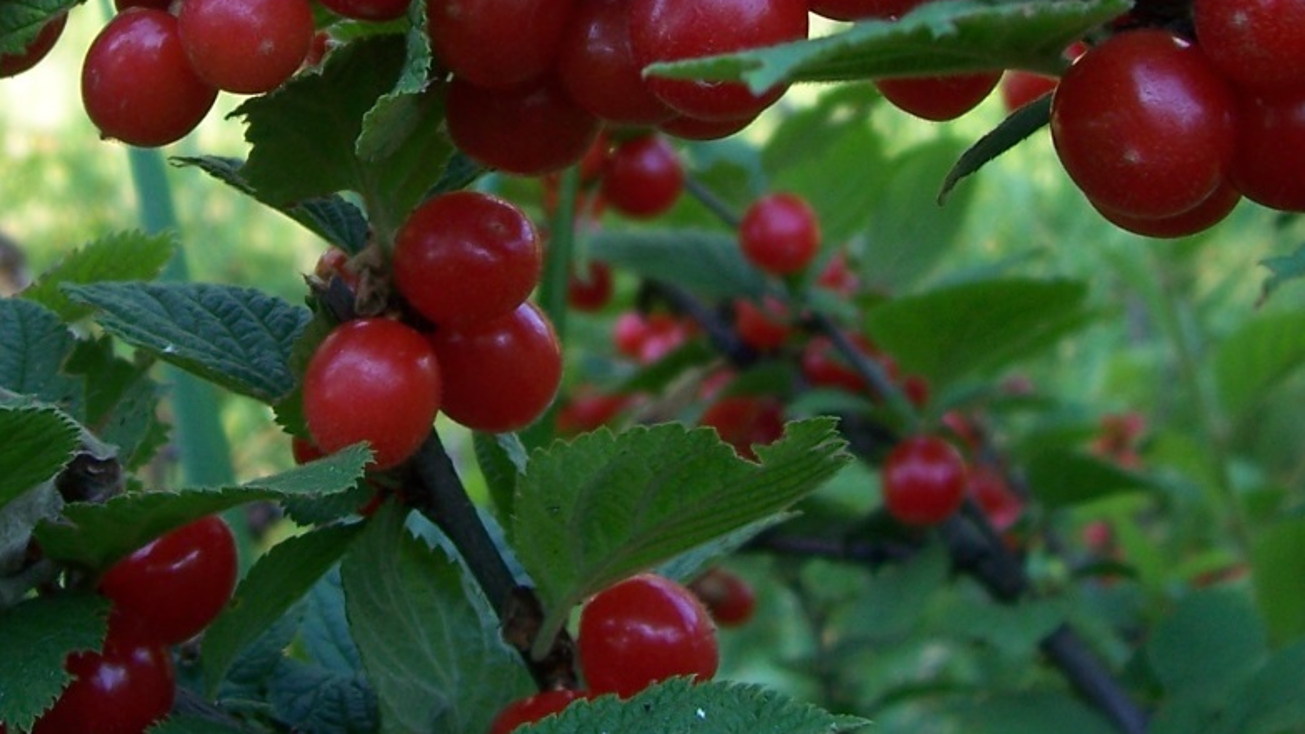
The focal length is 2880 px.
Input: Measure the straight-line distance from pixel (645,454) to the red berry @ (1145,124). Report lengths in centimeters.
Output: 4.5cm or so.
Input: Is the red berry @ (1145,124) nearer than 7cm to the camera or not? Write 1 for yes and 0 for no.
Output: 0
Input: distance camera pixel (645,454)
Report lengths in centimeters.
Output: Pixel (645,454) sits about 20.4cm away.
